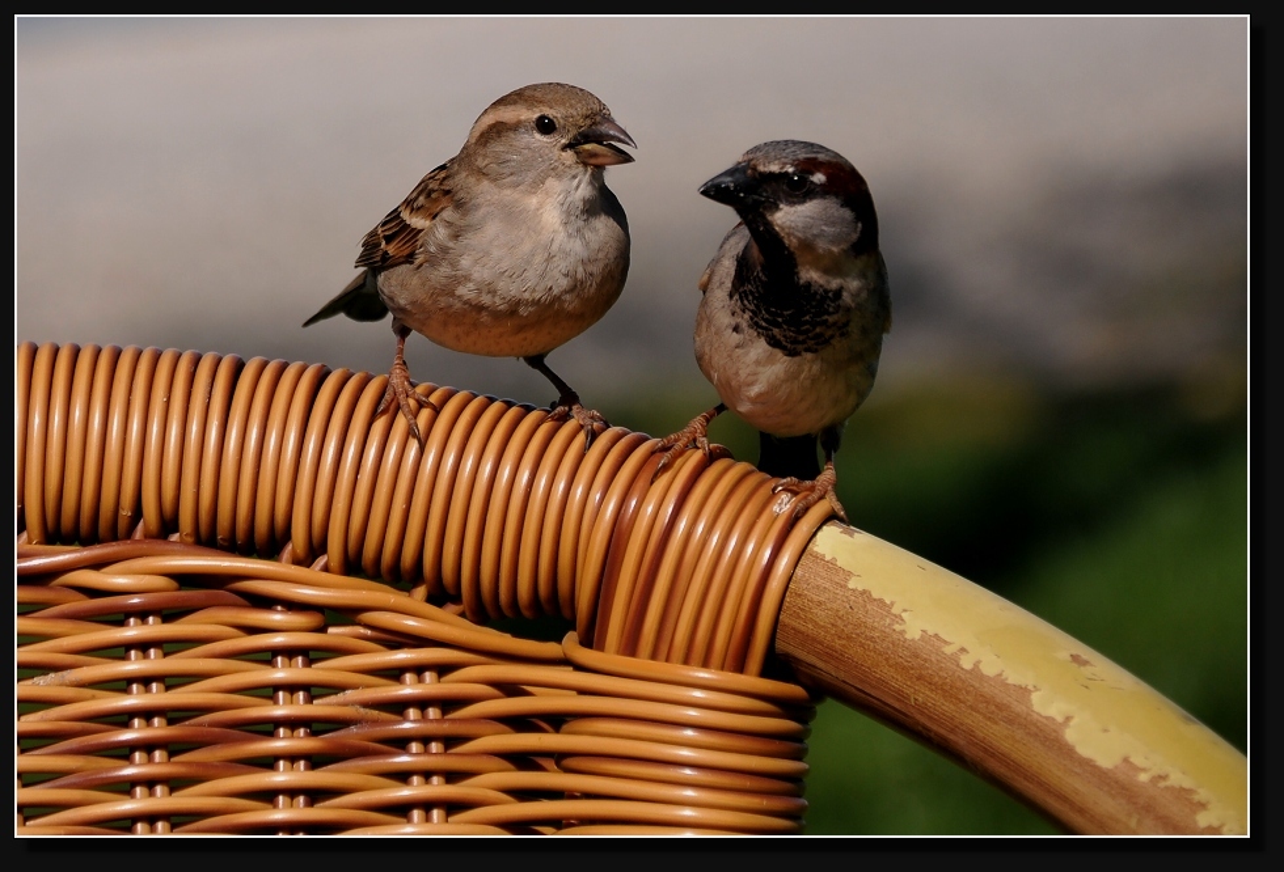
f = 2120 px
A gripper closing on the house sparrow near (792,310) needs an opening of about 5.3 centimetres.
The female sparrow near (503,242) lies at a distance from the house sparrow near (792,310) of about 9.0 centimetres.
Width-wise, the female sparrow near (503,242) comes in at 6.5 centimetres.
